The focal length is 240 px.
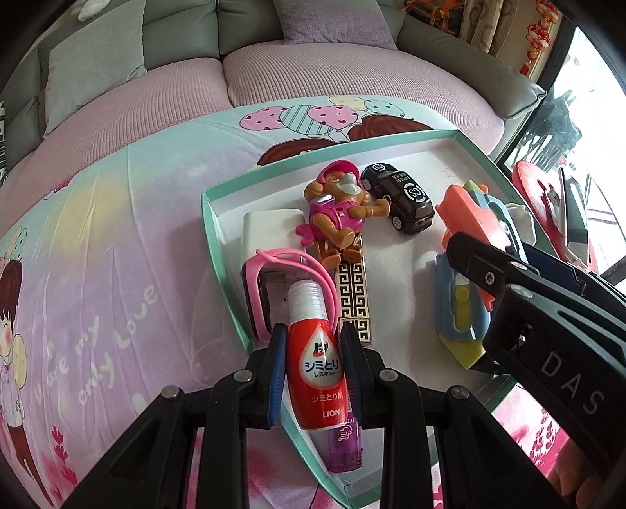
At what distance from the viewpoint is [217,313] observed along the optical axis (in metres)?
0.149

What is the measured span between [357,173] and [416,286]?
3.63 inches

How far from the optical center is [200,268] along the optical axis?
0.527 ft

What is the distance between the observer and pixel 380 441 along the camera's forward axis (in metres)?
0.120

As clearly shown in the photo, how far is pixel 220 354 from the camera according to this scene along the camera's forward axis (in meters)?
0.138

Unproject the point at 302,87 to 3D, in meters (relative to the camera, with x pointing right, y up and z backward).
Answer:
(-0.016, 0.313, -0.328)

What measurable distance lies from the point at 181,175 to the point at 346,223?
171mm

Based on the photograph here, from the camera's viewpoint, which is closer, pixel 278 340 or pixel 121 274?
pixel 278 340

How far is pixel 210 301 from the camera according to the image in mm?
152

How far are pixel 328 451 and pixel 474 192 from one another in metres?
0.182

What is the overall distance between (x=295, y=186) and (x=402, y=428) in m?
0.183

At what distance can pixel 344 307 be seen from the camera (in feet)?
0.453

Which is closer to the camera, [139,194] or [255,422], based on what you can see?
[255,422]

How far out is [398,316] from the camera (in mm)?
153

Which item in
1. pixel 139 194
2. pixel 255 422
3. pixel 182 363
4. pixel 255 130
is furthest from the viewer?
pixel 255 130

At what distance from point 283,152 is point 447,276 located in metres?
0.182

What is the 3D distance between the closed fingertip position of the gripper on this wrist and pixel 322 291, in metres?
0.024

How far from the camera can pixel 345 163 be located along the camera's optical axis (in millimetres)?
158

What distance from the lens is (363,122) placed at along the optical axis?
9.77 inches

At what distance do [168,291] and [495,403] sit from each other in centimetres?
24.2

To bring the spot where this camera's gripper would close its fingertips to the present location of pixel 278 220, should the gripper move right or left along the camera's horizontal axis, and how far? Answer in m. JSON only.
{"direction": "left", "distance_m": 0.021}

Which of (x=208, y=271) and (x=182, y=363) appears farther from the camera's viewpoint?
(x=208, y=271)

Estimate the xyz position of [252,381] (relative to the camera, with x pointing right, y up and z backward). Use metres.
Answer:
(-0.021, -0.039, -0.076)

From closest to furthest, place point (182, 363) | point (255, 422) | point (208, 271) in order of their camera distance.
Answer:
point (255, 422)
point (182, 363)
point (208, 271)

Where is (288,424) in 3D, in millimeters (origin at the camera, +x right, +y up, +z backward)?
(-12, -80, -105)

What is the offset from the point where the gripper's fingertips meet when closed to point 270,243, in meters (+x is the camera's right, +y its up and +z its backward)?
(-0.024, 0.050, -0.011)

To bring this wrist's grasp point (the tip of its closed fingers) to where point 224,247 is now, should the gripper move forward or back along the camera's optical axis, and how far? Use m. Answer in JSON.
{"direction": "forward", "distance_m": 0.035}
